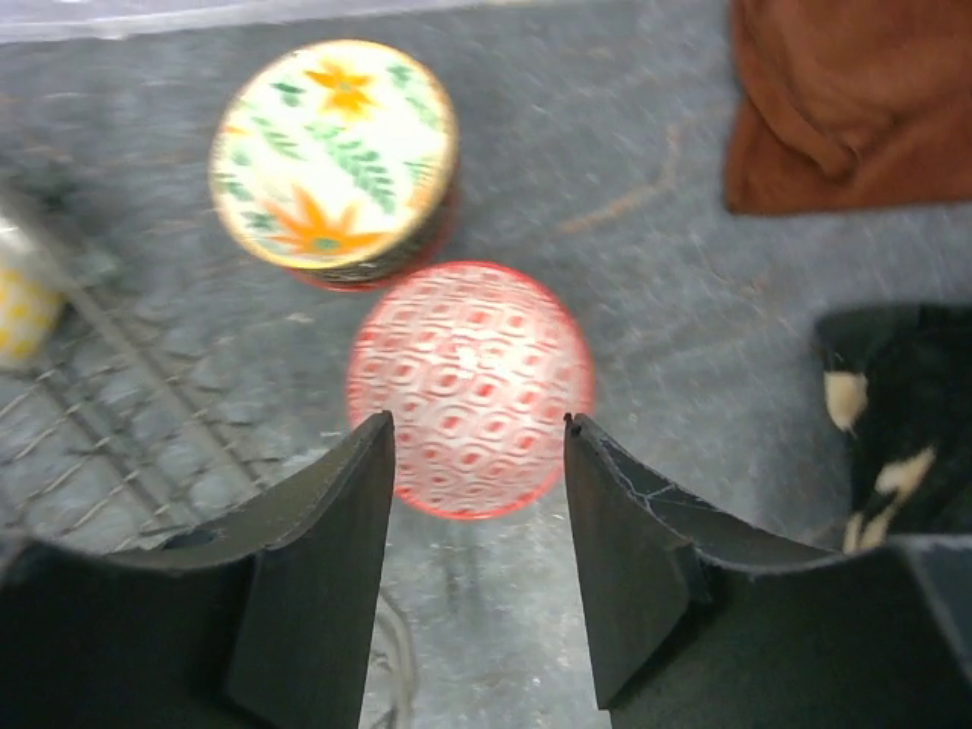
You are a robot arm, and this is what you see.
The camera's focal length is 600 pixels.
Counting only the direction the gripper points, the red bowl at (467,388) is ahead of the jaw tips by 0.09 metres.
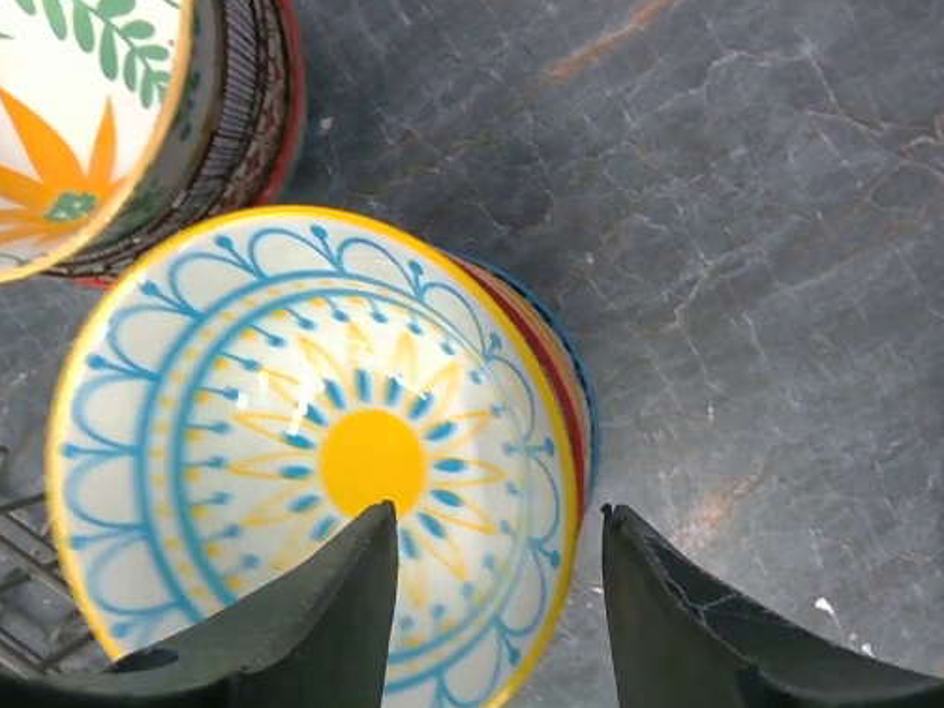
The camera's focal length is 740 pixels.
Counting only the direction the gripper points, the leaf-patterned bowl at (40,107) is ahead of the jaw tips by 0.13 metres.
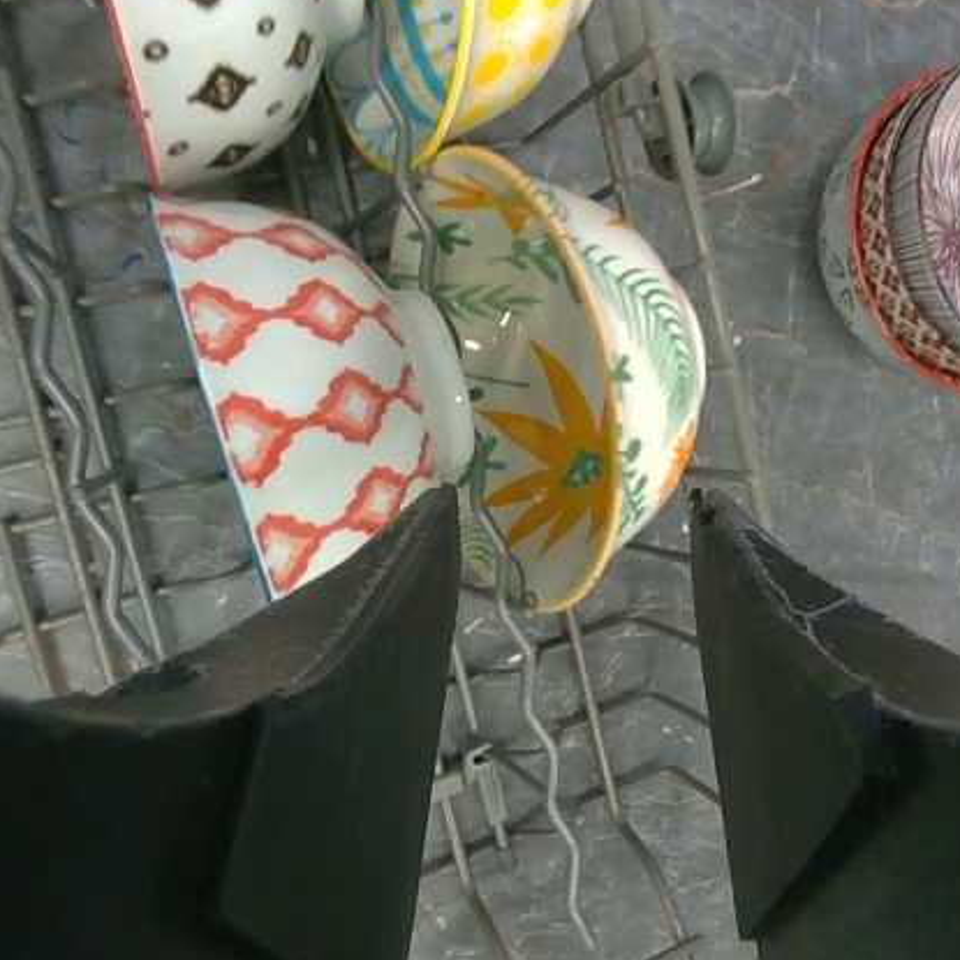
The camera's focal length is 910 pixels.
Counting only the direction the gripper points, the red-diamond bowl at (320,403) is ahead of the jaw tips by 0.03 metres.
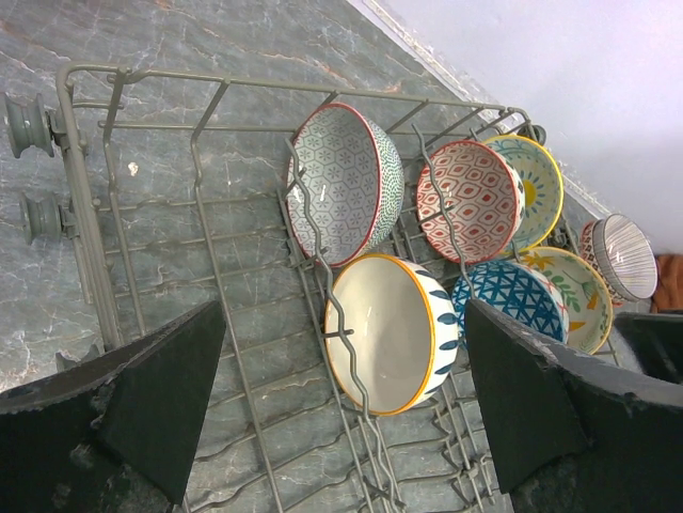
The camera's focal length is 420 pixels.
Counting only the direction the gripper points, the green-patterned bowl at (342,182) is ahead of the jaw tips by 0.17 metres.
